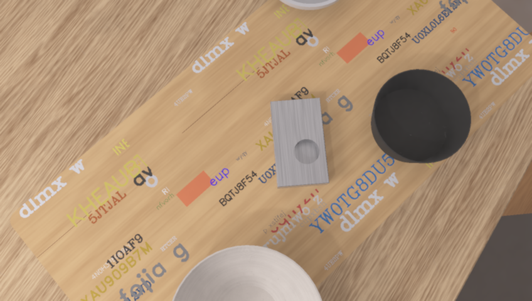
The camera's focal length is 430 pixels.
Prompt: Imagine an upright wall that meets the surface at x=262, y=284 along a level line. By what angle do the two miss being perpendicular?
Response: 49 deg

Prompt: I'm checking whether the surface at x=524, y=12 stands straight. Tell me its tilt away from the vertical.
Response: 0 deg

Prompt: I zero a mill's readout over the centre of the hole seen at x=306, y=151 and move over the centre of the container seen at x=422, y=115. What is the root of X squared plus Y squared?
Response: 4.9 inches

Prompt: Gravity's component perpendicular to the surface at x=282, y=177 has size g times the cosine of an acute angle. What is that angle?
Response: 0 deg

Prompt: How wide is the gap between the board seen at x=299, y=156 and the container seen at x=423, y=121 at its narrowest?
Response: 2.1 inches

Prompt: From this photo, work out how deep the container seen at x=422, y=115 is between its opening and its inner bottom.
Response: 1.6 inches

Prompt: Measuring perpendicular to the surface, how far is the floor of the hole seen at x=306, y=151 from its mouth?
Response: 0.5 inches

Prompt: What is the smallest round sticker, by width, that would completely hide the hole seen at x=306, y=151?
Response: 1.1 inches

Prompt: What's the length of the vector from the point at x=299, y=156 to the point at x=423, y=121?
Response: 5.9 inches

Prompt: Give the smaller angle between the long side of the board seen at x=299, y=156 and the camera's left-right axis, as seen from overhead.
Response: 85 deg

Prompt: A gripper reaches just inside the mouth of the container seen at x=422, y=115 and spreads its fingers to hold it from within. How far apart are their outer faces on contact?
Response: 4.0 inches

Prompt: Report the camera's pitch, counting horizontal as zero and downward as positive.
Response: 78 deg

